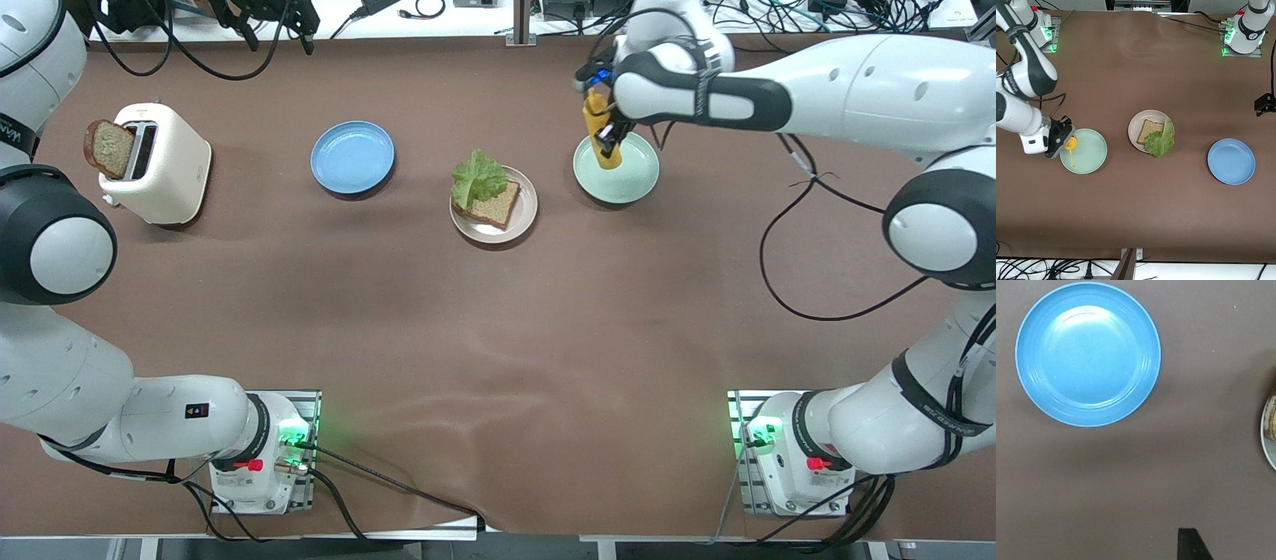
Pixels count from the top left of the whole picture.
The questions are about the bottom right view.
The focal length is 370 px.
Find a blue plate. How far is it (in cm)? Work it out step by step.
Pixel: (1088, 354)
Opposite edges: (1015, 354), (1161, 354)
Span in pixels = 1161 - 1015 = 146 px
Actual span ≈ 19.9 cm
Depth = focal length * actual span / span in pixels = 370 * 19.9 / 146 = 50.4 cm
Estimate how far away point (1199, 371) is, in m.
0.529
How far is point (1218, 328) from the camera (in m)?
0.517
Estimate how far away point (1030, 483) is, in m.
0.567
